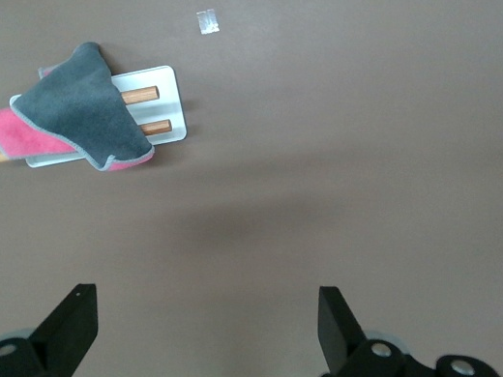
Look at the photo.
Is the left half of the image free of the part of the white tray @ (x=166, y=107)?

no

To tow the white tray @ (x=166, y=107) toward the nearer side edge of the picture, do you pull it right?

no

